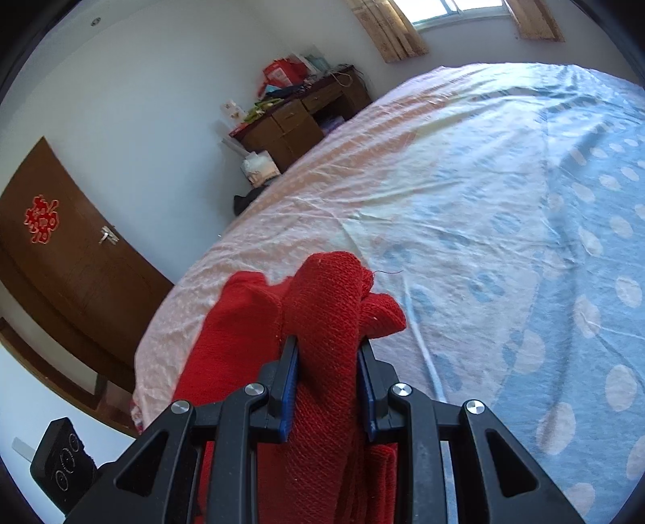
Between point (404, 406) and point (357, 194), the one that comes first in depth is point (404, 406).
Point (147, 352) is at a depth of 35 cm.
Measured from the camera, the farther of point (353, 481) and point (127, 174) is point (127, 174).
